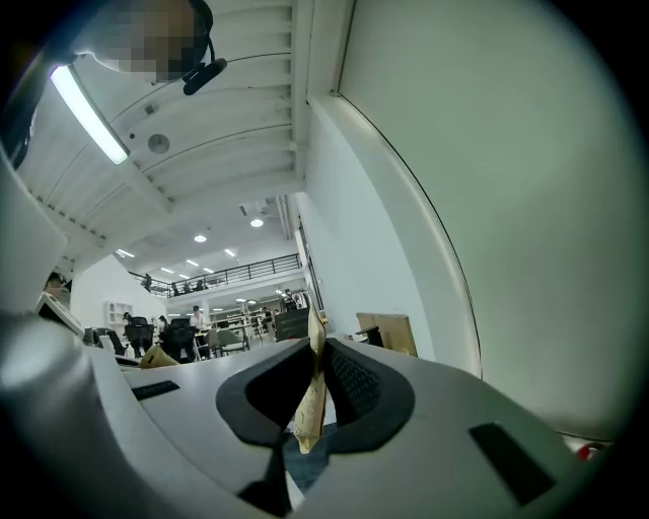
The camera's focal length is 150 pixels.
What depth does the camera see the spot at pixel (257, 193) at? Reply in plain English.

The spot at pixel (257, 193) lies at roughly 1.84 m from the camera.

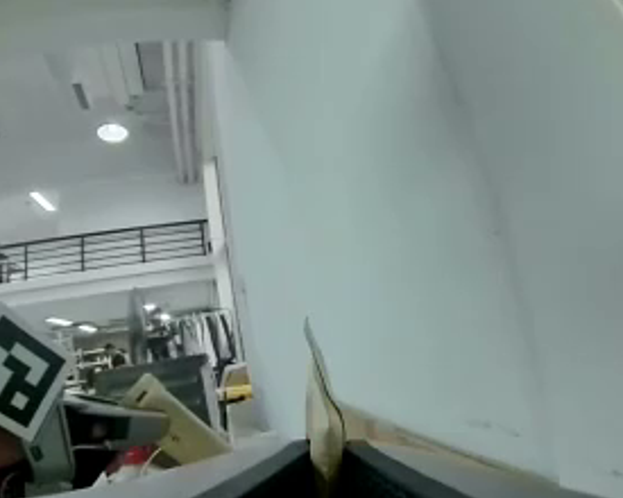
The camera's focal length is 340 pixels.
What depth does the camera see the spot at pixel (610, 451) at? Reply in plain English.

The spot at pixel (610, 451) lies at roughly 0.14 m from the camera.

